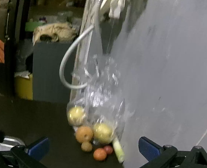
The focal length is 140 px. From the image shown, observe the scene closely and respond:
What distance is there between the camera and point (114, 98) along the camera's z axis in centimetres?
35.0

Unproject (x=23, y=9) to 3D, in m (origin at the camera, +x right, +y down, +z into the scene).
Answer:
(-0.987, -1.022, 1.376)

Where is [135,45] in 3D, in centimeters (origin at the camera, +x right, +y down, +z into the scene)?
(8.9, -10.8, 36.4)

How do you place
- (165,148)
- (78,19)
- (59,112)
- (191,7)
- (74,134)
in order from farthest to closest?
(78,19) > (59,112) > (74,134) > (191,7) > (165,148)

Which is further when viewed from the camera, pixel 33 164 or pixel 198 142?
pixel 198 142

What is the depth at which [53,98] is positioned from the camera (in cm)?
118.7

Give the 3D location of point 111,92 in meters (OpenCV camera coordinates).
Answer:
(0.022, 0.022, 0.374)

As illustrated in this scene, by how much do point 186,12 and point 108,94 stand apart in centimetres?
26.6

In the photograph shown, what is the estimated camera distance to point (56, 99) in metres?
1.196

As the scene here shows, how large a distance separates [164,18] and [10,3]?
62.48 inches

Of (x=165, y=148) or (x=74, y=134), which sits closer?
(x=165, y=148)

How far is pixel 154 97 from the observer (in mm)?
250

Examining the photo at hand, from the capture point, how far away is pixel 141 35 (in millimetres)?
337

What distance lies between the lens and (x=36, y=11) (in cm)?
158.4

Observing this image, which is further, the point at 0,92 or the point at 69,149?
the point at 0,92

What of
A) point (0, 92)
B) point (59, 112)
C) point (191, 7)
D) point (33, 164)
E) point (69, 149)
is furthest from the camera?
point (0, 92)

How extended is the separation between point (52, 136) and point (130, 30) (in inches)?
15.68

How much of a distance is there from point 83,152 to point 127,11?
48.5 centimetres

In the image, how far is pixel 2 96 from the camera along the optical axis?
0.438 metres

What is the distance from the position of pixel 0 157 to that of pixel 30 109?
41.6 cm

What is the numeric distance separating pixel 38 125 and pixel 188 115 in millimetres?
385

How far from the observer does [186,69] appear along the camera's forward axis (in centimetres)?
17.7

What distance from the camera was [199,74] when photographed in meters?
0.151
